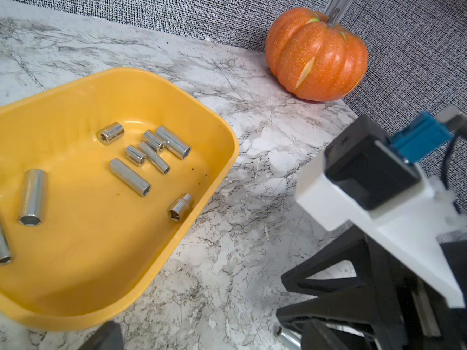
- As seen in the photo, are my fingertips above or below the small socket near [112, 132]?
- Below.
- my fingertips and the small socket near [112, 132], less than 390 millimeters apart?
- Yes.
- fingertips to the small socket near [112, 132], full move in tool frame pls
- 105 millimeters left, 29 millimeters up, 199 millimeters forward.
